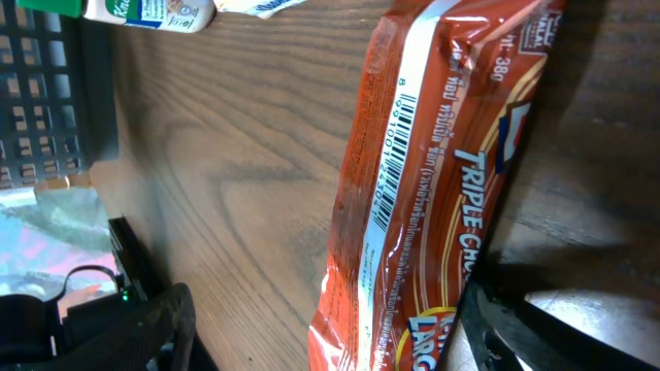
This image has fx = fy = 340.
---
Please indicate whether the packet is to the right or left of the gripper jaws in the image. Right.
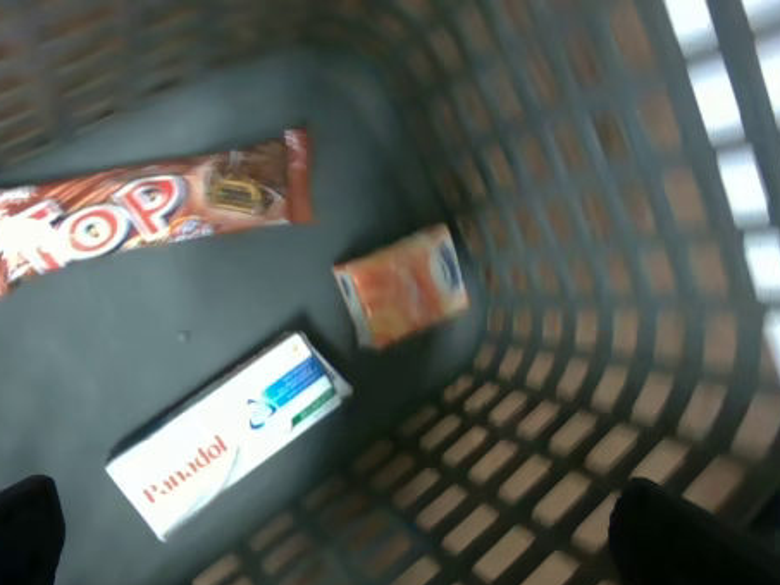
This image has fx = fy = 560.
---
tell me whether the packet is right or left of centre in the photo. Left.
